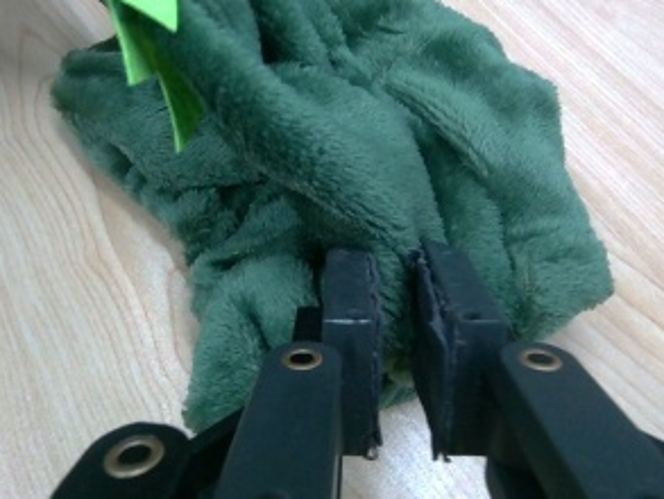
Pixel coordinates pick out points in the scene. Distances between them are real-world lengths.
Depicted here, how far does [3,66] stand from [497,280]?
0.196 metres

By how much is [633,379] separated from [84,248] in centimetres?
17.2

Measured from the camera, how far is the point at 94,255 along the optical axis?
0.504ft

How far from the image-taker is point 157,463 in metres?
0.056

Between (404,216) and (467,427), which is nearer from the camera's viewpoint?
(467,427)

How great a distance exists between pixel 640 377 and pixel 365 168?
0.376ft

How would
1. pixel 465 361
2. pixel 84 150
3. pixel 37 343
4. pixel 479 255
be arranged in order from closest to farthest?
1. pixel 465 361
2. pixel 479 255
3. pixel 37 343
4. pixel 84 150

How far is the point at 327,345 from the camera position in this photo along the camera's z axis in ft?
0.237

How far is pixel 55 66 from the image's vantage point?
0.631 ft

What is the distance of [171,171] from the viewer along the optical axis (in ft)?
0.480

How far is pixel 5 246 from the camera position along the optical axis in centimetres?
15.3

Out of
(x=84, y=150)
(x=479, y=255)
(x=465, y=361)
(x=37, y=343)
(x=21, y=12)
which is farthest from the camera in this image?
(x=21, y=12)

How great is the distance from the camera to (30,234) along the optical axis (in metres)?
0.156

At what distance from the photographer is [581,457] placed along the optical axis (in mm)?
52

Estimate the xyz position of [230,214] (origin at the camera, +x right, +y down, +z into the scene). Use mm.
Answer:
(-29, -10, 142)

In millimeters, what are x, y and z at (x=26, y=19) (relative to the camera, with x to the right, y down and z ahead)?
(-125, -94, 205)

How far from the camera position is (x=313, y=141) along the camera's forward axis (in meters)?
0.092

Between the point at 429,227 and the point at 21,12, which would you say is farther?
the point at 21,12

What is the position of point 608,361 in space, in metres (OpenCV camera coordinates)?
(0.085, 0.034, 0.147)

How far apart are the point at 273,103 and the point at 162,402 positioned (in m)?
0.087

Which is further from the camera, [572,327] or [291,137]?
[572,327]

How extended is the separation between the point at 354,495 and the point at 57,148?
0.485 ft

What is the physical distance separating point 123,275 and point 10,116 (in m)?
0.081
